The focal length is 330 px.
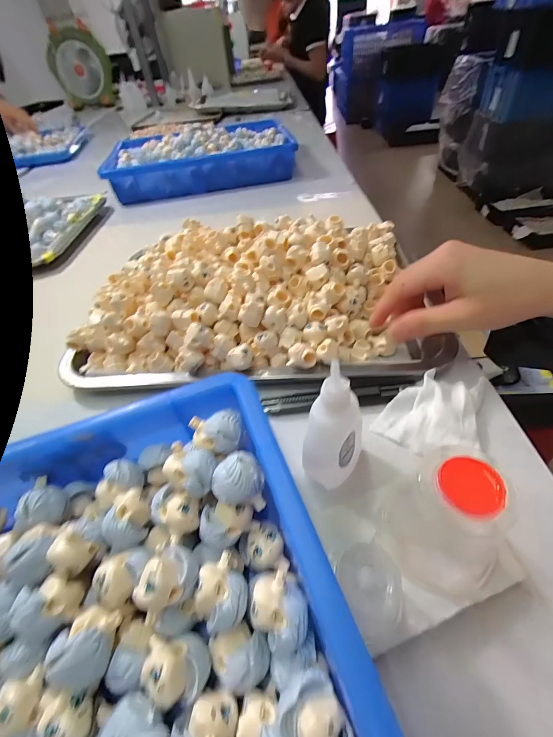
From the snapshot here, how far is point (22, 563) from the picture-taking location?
0.155 m

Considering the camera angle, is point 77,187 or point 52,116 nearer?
point 77,187

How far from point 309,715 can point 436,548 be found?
0.330 feet

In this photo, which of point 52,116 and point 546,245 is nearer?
point 52,116

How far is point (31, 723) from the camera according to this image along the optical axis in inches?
5.41

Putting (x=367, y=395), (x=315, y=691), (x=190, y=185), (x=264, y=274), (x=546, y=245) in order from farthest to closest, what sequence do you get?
(x=546, y=245)
(x=190, y=185)
(x=264, y=274)
(x=367, y=395)
(x=315, y=691)

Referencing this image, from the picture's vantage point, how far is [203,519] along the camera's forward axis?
16.5 centimetres

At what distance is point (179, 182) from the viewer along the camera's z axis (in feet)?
2.004

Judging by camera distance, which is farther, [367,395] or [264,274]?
[264,274]

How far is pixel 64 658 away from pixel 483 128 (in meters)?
2.889

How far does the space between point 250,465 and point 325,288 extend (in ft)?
0.595

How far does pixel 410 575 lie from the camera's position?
17.0 centimetres

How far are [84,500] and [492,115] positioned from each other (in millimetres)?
2892

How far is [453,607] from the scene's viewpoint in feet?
0.524

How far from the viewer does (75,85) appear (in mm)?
1319

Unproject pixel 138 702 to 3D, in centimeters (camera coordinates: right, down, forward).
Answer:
(-5.8, 13.9, 13.6)

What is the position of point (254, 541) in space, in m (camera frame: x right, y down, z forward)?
(-0.012, 0.091, 0.173)

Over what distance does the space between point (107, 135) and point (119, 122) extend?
0.076 meters

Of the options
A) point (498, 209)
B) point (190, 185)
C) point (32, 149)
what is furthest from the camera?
point (498, 209)

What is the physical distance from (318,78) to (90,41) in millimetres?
1181

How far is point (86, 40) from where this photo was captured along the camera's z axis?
1.243 meters

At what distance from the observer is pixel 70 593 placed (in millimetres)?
156

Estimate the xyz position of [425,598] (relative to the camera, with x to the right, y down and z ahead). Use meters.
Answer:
(0.074, 0.114, 0.162)
